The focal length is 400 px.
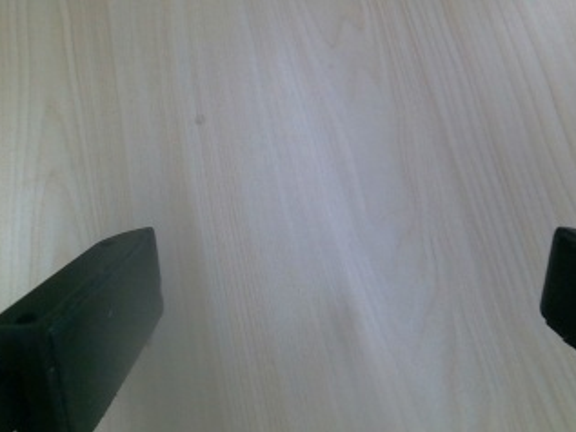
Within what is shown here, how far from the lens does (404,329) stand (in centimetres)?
19.8

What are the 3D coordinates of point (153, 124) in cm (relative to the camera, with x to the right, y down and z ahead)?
(-7.4, -5.1, 22.4)

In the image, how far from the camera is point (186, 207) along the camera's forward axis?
21.1cm

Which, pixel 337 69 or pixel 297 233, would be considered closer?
pixel 297 233

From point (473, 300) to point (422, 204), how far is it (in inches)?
2.27

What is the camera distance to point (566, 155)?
225 millimetres

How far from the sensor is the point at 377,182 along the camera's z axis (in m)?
0.218

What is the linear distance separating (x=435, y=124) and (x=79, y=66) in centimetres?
20.8

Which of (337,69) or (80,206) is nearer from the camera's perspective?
(80,206)

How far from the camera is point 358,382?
0.191 m

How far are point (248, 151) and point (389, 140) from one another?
81 mm

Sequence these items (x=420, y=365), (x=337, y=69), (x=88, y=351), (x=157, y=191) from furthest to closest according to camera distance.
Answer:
(x=337, y=69) → (x=157, y=191) → (x=420, y=365) → (x=88, y=351)

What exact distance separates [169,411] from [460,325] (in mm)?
148

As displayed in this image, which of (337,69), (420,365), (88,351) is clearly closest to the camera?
(88,351)

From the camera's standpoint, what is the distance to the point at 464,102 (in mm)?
233

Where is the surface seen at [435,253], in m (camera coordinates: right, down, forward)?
(0.080, 0.020, 0.208)

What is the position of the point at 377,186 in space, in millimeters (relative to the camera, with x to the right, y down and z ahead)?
(50, -17, 218)

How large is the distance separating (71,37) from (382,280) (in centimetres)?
22.5

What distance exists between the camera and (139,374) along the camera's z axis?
189 millimetres

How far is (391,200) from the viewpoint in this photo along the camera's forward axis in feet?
0.707

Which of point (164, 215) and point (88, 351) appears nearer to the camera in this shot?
point (88, 351)

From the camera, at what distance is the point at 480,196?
8.55 inches

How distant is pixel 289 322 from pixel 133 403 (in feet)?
0.264
